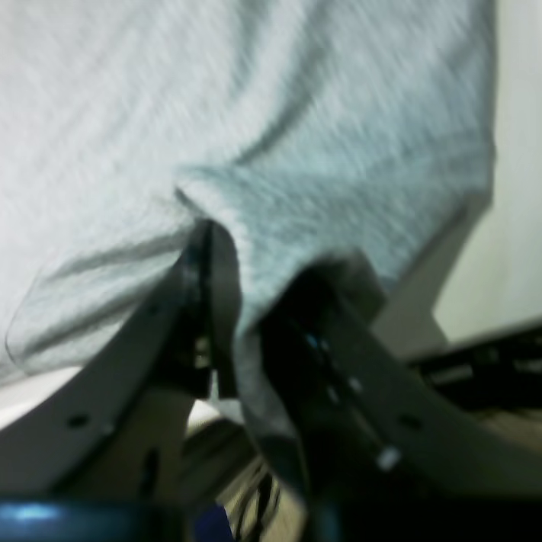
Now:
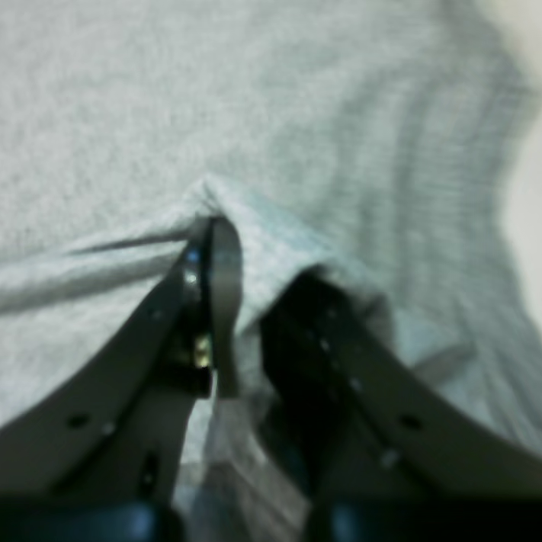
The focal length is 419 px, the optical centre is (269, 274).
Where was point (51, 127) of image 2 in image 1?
out of view
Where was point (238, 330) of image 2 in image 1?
moved
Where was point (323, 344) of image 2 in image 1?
on the gripper
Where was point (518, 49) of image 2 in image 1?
out of view
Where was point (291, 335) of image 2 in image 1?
on the gripper
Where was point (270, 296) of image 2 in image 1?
moved
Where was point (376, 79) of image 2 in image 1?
out of view
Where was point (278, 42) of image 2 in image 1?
out of view
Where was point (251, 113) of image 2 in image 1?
out of view
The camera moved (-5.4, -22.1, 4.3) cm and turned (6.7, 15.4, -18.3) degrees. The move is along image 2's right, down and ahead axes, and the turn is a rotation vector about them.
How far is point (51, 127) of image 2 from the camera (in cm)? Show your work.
Match in image 1: out of view, so can't triangulate
Depth ≈ 21.0 cm
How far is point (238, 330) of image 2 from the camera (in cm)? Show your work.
Match in image 1: it moved, so can't triangulate
Depth ≈ 9.7 cm
